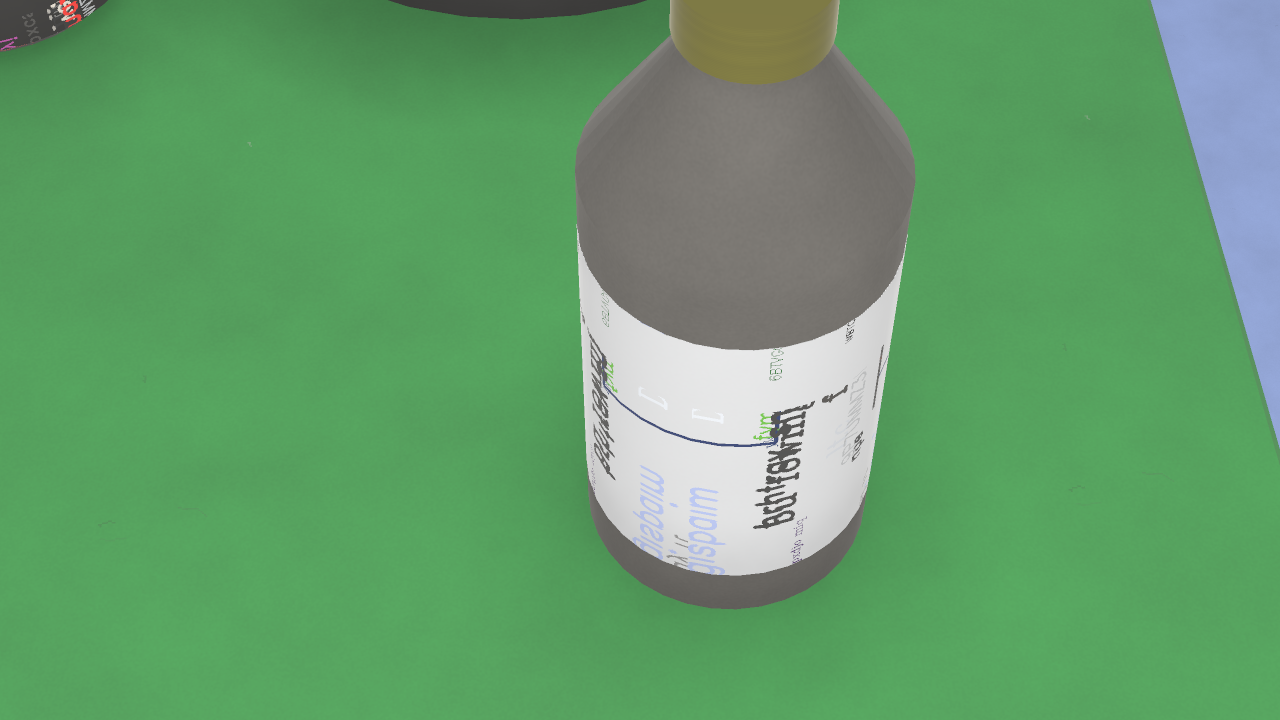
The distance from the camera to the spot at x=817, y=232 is 37 centimetres.
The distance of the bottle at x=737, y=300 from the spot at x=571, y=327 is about 14 centimetres.
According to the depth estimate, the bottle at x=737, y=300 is 37 centimetres from the camera.
